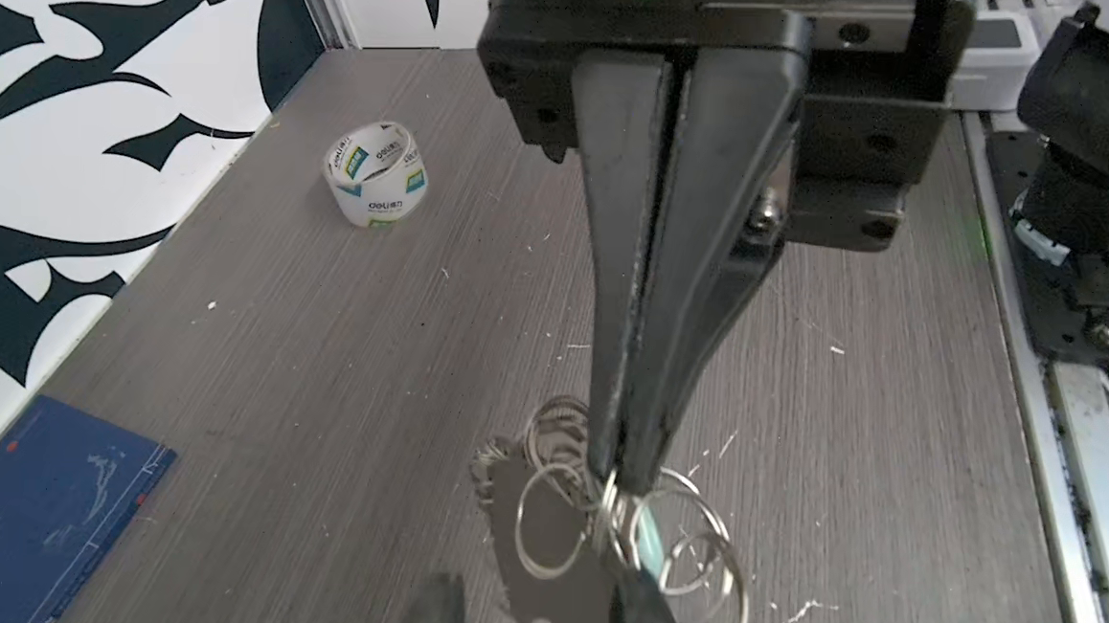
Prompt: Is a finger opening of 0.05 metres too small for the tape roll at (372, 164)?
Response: Yes.

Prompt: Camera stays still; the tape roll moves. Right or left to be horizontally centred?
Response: Right.

